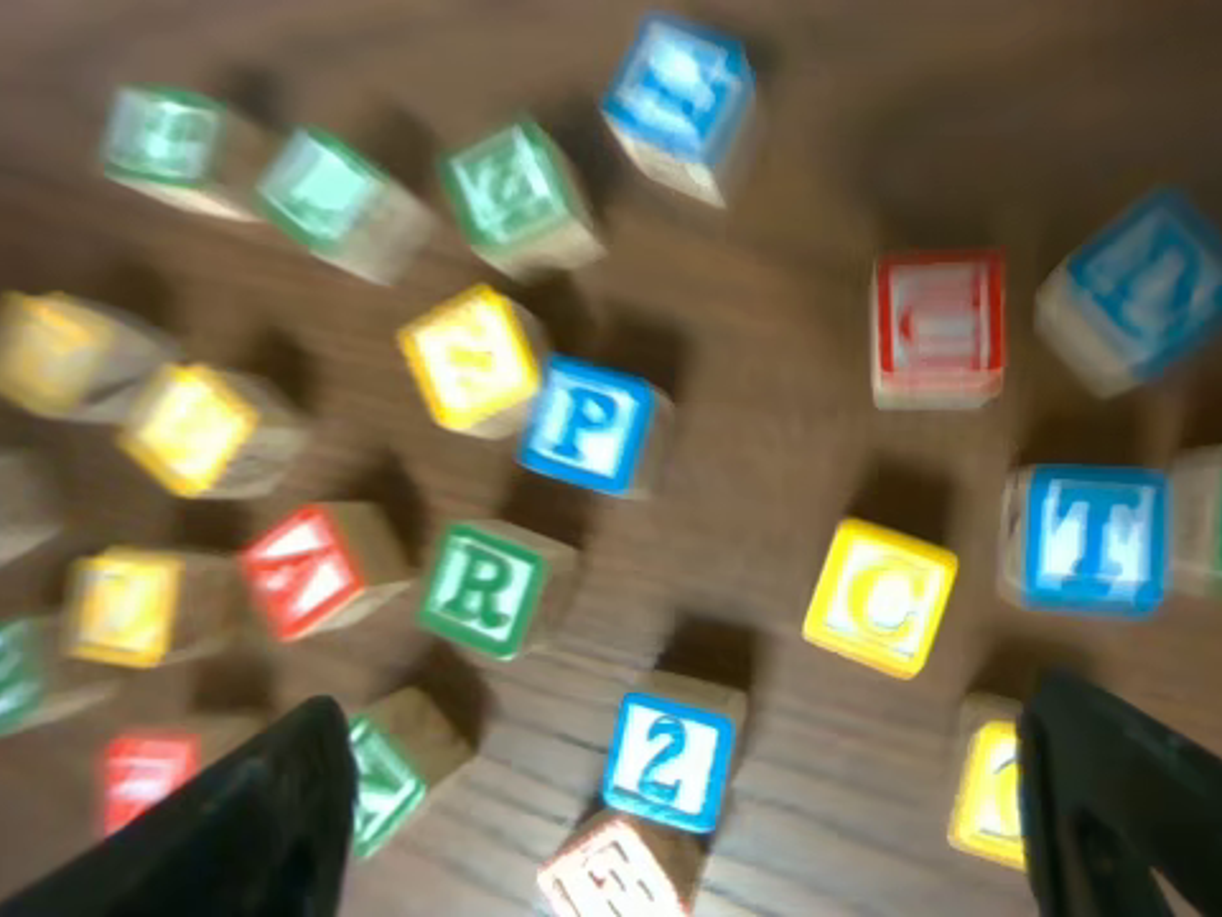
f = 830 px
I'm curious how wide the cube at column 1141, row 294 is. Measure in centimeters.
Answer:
Something like 4.7 cm.
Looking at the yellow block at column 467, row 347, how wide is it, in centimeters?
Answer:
My estimate is 3.2 cm.
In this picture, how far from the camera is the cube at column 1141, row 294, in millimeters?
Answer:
192 mm from the camera.
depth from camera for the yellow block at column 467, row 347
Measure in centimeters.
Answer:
Approximately 22.6 cm.
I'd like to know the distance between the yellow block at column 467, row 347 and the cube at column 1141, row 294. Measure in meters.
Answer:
Looks like 0.169 m.
